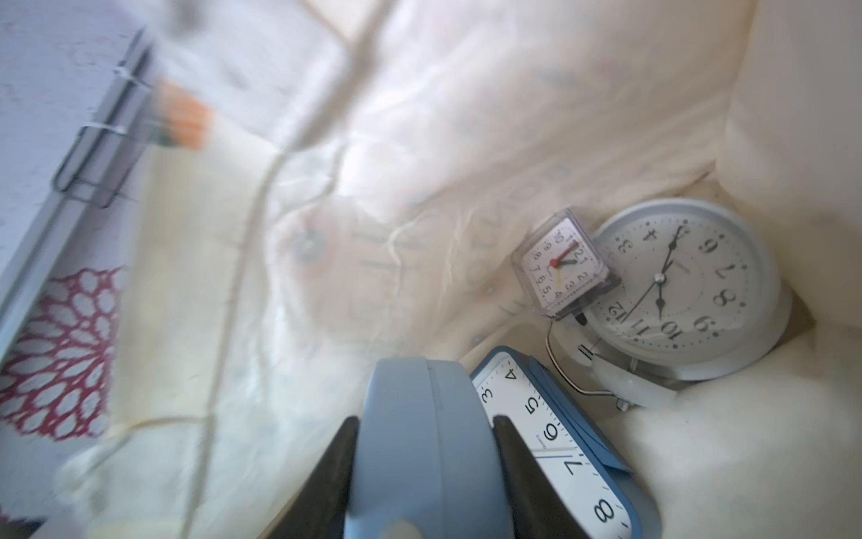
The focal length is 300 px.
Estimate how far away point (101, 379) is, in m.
0.40
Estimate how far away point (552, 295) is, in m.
0.22
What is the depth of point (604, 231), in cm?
22.4
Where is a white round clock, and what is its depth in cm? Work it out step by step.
Pixel: (696, 313)
Edge pixels: (679, 379), (699, 201)
Size in pixels = √((699 - 679)² + (379 - 201)²) = 179 px
Actual size ≈ 11.1 cm
Depth = focal length × actual size / size in pixels = 300 × 11.1 / 179 = 18.6 cm
